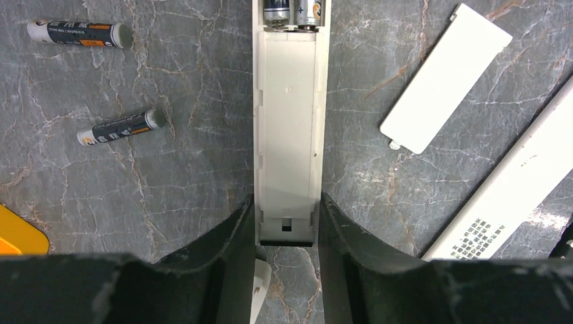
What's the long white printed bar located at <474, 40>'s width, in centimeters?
Approx. 2.3 cm.
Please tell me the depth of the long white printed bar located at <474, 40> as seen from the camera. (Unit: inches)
Approx. 4.8 in.
